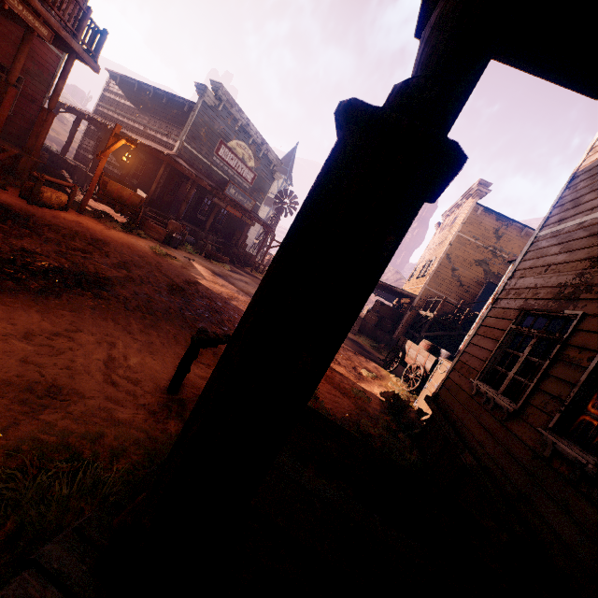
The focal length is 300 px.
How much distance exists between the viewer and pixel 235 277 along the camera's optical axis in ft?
50.7

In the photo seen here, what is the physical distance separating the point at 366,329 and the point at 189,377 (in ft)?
57.8

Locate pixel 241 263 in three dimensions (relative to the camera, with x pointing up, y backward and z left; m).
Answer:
(2.63, -21.88, 4.20)

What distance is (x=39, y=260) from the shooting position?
5.39 m

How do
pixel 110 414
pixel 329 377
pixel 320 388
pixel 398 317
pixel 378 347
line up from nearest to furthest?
pixel 110 414 < pixel 320 388 < pixel 329 377 < pixel 378 347 < pixel 398 317

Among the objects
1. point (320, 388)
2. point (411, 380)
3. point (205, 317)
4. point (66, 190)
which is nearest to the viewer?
point (320, 388)

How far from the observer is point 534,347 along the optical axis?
4.37m

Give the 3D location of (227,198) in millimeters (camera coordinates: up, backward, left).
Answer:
(6483, -19297, 4613)

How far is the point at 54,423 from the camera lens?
2537 millimetres

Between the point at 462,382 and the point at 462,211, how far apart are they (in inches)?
763

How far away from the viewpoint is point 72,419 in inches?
104

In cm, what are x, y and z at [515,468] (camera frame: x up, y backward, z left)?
(-194, -342, -248)

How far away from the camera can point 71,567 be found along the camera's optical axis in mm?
936

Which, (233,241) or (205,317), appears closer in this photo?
(205,317)

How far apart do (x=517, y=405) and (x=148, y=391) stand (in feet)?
15.3

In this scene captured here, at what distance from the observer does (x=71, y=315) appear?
13.9 ft

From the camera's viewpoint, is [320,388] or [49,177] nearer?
[320,388]

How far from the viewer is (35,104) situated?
12.7 meters

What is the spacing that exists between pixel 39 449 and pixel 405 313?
2056 centimetres

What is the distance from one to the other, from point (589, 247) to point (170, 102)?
67.0 feet

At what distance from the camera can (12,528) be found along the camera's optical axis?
166cm

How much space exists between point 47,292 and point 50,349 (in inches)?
62.9

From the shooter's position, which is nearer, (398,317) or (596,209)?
(596,209)
